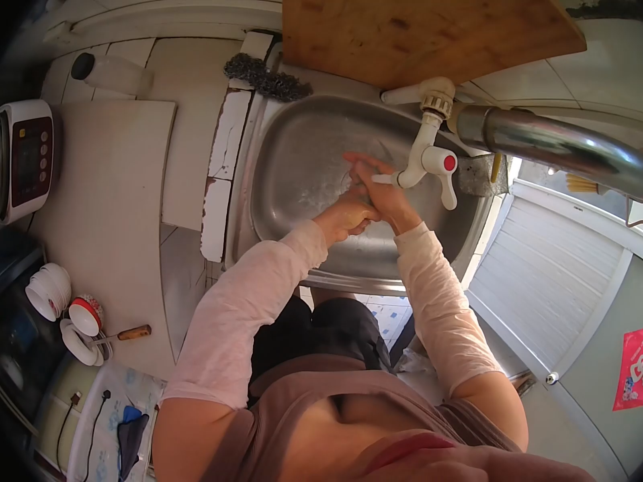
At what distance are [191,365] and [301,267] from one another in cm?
21.2

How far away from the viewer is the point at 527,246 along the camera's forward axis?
42.17 inches

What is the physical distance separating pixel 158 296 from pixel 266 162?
40.5 cm

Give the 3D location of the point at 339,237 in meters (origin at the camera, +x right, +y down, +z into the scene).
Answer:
(0.028, -0.005, 0.394)

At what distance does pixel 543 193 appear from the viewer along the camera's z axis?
0.99m

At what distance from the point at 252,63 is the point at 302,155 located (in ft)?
0.83

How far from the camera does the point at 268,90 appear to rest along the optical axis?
12.37 inches

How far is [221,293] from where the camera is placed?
1.051ft

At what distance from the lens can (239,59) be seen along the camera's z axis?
11.02 inches

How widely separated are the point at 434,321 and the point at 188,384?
359 mm

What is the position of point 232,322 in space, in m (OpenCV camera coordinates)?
(-0.112, 0.101, 0.284)

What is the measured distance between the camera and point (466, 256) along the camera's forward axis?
51.1 cm

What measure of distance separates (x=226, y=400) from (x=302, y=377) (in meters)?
0.12

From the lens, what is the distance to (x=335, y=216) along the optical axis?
1.260 feet

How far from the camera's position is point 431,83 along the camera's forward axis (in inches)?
8.63

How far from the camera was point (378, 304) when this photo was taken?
4.888 ft

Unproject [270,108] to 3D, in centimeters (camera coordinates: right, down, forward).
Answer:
(-8.2, -20.7, 34.3)
